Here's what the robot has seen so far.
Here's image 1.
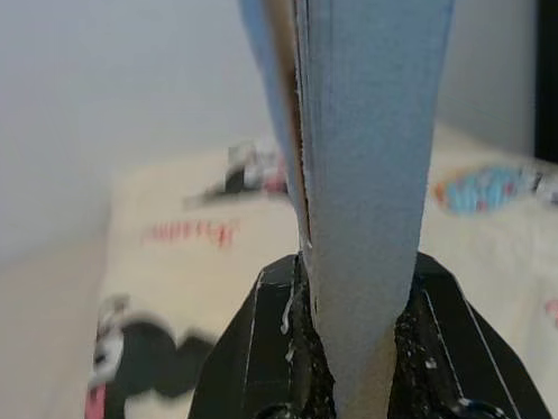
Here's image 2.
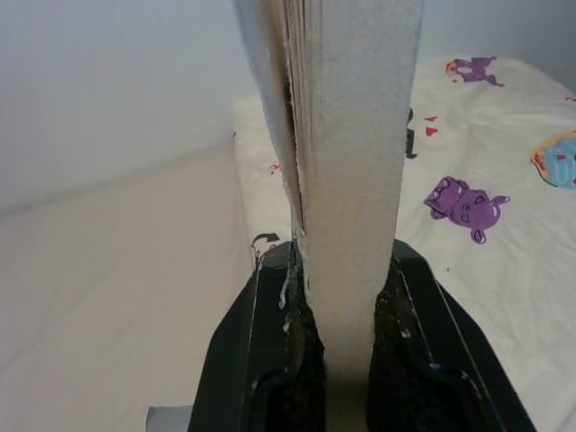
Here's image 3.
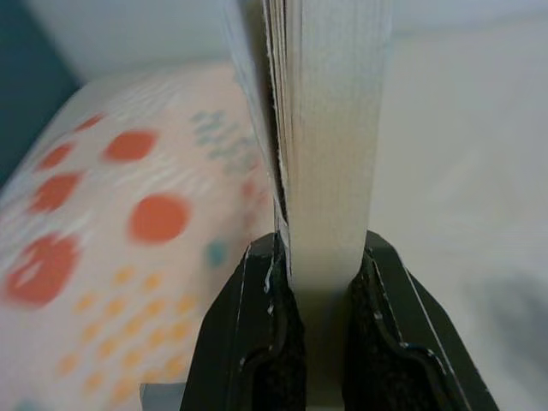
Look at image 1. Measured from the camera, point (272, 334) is seven centimetres away.
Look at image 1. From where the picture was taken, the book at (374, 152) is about six centimetres away.
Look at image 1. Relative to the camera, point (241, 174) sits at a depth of seventy-eight centimetres.
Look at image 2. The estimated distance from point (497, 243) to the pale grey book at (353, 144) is forty-eight centimetres.
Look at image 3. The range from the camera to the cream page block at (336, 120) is six centimetres.
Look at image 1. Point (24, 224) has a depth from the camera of eighty-one centimetres.
